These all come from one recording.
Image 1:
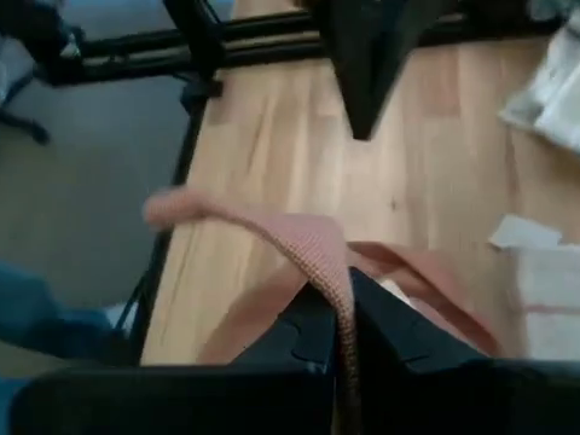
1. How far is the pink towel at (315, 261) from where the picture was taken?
8.9 cm.
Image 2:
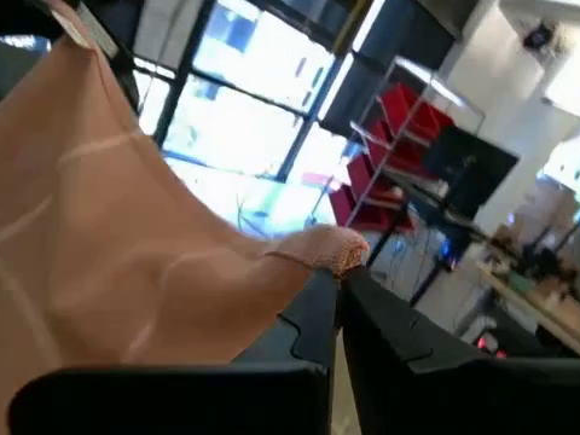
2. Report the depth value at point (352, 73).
426.7 cm.
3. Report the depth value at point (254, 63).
372.5 cm.
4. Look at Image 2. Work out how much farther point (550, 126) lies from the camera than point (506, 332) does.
194.0 cm.
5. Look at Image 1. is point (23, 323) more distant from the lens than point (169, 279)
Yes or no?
Yes.
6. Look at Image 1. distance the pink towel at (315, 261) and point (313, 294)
0.9 cm.
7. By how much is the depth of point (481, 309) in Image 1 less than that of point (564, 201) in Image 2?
384.1 cm.
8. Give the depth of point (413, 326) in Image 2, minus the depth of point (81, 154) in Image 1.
-160.9 cm.
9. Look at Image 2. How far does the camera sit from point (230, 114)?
391.2 cm.
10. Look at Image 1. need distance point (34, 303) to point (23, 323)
4.6 cm.
